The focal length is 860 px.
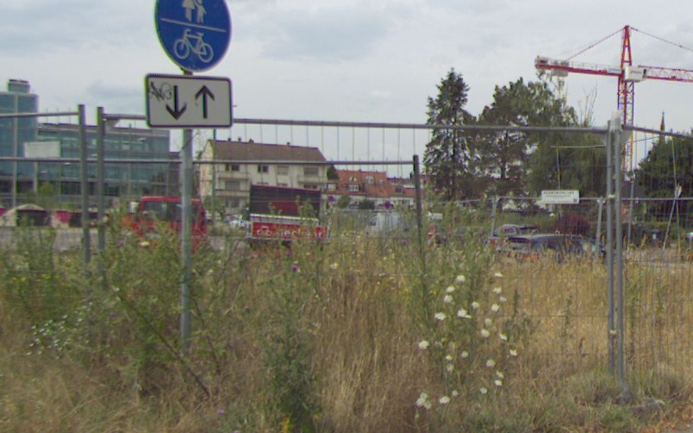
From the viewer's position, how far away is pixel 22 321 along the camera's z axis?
7.10 m

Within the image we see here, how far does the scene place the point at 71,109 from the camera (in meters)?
6.01

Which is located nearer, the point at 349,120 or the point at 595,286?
the point at 349,120

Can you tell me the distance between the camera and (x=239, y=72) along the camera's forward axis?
19.2 feet

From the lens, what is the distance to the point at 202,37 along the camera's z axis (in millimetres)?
5909

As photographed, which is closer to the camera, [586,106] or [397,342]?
[397,342]

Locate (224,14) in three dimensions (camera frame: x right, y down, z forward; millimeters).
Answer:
(-783, -1305, 5993)

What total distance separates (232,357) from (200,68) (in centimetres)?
191

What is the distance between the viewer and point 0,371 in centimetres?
609

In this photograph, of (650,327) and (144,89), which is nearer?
(144,89)

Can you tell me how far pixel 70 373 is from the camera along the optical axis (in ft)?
18.6

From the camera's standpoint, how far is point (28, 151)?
6232mm

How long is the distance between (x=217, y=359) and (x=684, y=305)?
477 cm

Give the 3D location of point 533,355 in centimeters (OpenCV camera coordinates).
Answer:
(140, 100, 623)

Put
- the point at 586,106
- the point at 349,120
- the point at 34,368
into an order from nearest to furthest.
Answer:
the point at 349,120 < the point at 34,368 < the point at 586,106

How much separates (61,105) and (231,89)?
111cm

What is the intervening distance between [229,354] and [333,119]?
5.41ft

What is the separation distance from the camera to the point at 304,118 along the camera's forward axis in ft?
19.3

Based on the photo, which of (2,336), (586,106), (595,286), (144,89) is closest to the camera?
(144,89)

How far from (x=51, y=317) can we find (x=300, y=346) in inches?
69.9

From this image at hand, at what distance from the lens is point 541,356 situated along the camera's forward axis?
6.35m

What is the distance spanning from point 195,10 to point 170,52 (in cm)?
41

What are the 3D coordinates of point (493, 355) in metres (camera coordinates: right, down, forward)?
(1.11, 1.01, 6.33)
